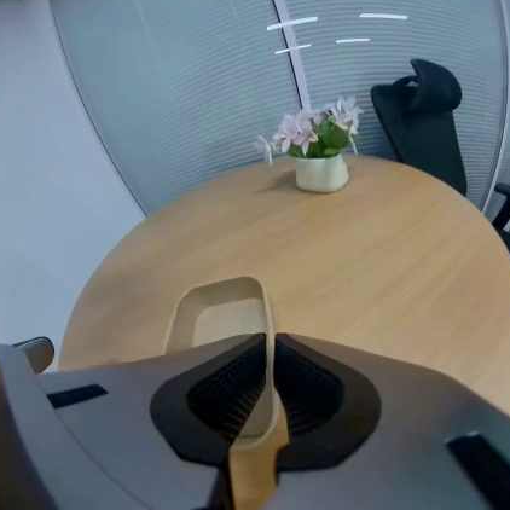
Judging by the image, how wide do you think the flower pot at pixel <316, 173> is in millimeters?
68 mm

